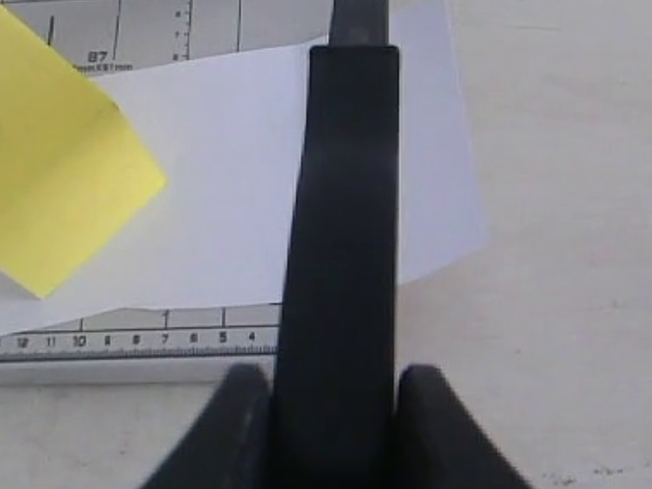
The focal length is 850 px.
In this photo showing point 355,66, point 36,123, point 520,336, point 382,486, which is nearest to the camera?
point 382,486

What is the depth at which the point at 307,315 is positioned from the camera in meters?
0.120

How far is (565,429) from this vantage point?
307 mm

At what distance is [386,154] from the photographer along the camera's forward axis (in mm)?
146

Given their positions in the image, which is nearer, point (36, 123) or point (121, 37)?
point (36, 123)

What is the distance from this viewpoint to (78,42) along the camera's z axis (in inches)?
13.41

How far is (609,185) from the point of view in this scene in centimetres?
33.6

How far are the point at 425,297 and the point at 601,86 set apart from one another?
0.382 feet

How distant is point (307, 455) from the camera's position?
0.093 m

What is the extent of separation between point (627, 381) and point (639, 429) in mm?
17

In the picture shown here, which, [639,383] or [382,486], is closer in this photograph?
[382,486]

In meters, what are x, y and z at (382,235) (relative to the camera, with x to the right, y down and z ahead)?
(0.009, -0.001, 0.131)

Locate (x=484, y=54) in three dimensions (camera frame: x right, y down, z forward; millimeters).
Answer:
(68, -82, 361)

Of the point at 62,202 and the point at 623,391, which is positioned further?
the point at 623,391

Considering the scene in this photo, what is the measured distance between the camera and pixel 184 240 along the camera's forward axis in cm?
30.6

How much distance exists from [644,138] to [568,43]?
5.2 cm

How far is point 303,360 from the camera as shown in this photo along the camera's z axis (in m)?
0.115

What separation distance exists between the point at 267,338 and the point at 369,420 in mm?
189

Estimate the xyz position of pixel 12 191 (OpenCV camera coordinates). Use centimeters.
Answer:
(-9.3, -1.6, 25.4)

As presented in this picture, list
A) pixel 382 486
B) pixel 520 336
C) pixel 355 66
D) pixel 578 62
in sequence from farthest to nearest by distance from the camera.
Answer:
pixel 578 62, pixel 520 336, pixel 355 66, pixel 382 486

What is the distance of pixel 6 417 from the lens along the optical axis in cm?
33.0

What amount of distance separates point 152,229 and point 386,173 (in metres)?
0.183

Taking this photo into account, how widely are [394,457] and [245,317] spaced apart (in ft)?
0.670
